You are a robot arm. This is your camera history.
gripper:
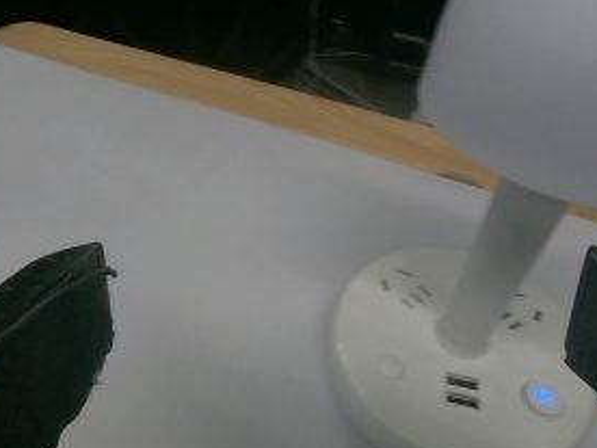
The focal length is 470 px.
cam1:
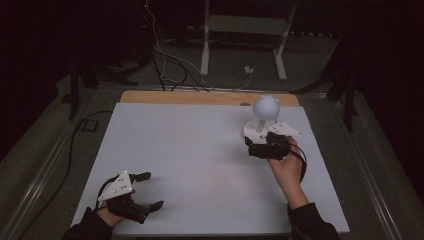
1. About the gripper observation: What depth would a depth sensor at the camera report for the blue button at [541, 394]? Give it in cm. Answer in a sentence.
Its depth is about 19.3 centimeters.
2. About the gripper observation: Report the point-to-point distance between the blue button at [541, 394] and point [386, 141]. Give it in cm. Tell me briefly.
Approximately 26.7 centimeters.
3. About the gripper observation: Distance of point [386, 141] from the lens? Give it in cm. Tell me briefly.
Depth: 41.7 centimeters.
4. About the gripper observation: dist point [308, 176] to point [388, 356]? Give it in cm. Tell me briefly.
16.9 centimeters or so.
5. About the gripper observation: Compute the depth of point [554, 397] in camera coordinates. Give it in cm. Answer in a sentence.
Point [554, 397] sits about 19.3 centimeters away.
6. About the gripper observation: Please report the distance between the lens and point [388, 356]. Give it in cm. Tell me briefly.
Close to 20.6 centimeters.
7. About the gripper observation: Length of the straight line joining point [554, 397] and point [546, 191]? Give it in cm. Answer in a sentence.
That's roughly 12.1 centimeters.
